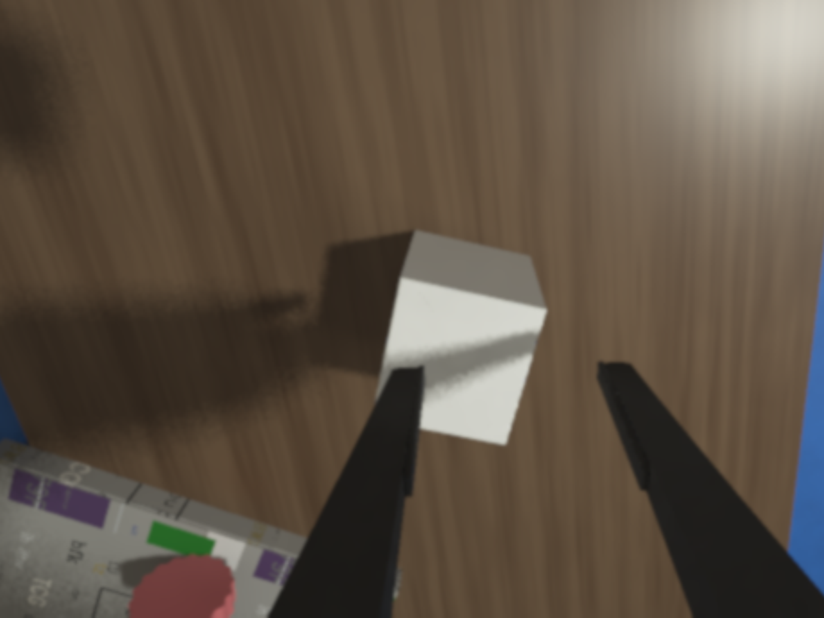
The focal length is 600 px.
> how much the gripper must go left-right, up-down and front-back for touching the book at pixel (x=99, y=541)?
0.17 m left, 0.12 m down and 0.06 m forward from the fingertips.
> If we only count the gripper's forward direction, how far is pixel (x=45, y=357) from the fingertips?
0.08 m or so.
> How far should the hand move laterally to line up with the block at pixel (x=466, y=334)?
I'd say 0.01 m left.
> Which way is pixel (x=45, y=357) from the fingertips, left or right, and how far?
Maybe 0.18 m left.
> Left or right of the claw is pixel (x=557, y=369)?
Right, judging by the image.
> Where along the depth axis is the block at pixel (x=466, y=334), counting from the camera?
Roughly 0.18 m.
